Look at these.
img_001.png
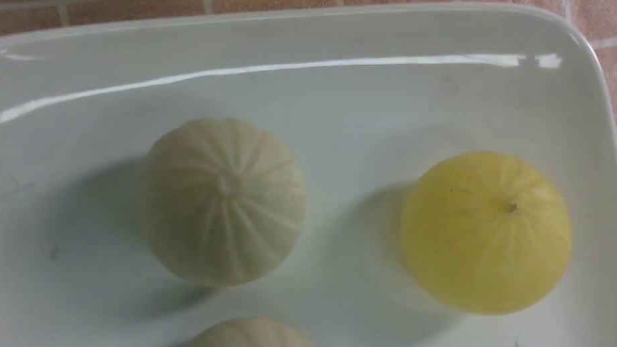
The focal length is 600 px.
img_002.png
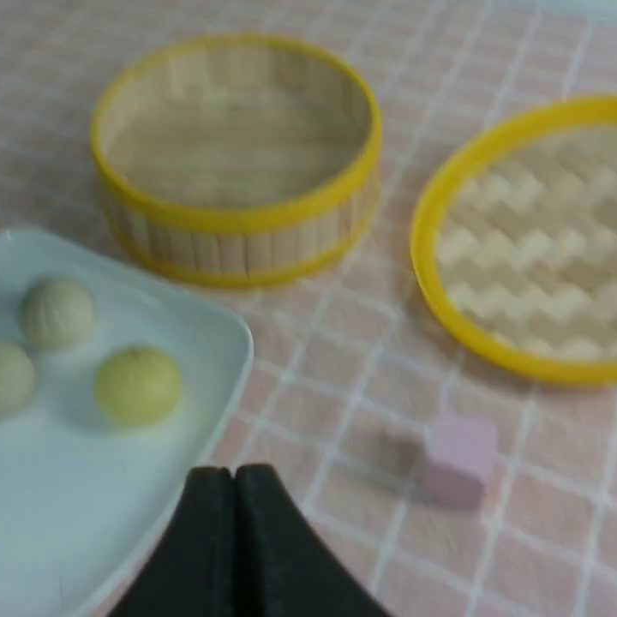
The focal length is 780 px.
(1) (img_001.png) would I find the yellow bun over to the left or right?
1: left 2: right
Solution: 2: right
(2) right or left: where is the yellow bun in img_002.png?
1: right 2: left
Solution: 2: left
